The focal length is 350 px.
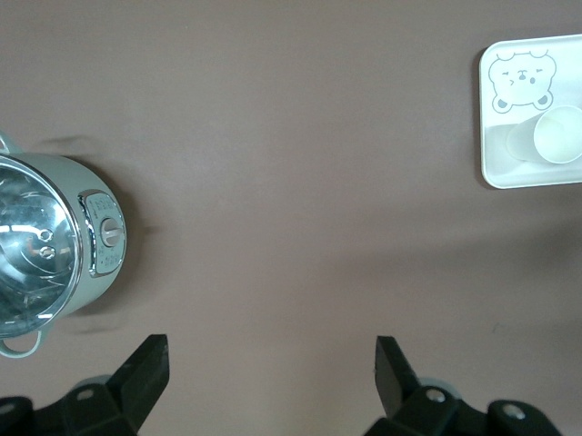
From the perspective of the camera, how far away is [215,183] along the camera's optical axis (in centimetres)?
56.6

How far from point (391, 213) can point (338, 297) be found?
6.42 inches

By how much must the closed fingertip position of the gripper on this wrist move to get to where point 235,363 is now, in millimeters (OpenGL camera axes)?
(-90, -180, -434)

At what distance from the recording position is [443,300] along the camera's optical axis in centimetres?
58.1

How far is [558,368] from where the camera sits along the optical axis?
59.2 centimetres

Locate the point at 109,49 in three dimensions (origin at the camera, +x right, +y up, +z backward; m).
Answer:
(-0.287, 0.269, -0.544)

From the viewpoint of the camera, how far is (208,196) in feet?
1.864

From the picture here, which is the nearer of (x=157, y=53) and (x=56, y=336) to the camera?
(x=157, y=53)

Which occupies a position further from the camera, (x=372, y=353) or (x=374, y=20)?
(x=372, y=353)

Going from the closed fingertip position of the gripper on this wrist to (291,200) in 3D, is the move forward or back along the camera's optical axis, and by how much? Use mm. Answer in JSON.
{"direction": "forward", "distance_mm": 403}

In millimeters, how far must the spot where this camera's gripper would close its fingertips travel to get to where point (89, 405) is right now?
81

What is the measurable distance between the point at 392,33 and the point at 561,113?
0.262 m

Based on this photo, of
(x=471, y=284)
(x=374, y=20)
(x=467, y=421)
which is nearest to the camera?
(x=467, y=421)

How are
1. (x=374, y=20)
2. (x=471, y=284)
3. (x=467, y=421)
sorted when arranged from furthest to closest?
(x=471, y=284), (x=374, y=20), (x=467, y=421)

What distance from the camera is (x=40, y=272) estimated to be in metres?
0.518

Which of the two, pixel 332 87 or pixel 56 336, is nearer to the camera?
pixel 332 87

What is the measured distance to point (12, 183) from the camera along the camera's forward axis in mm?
500

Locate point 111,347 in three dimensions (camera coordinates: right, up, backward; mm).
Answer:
(-312, -215, -598)

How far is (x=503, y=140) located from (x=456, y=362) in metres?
0.374

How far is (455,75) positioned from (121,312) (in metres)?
0.663

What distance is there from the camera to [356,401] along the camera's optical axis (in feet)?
1.979

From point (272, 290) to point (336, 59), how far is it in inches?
14.98

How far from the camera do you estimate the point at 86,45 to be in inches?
21.41

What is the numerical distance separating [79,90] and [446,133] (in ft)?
1.914

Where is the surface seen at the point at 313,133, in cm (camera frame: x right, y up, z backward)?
(3.1, 13.9, -55.5)

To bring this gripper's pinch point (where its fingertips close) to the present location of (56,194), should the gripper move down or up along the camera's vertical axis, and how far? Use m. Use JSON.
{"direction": "up", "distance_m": 0.096}

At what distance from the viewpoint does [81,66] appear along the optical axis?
1.796 ft
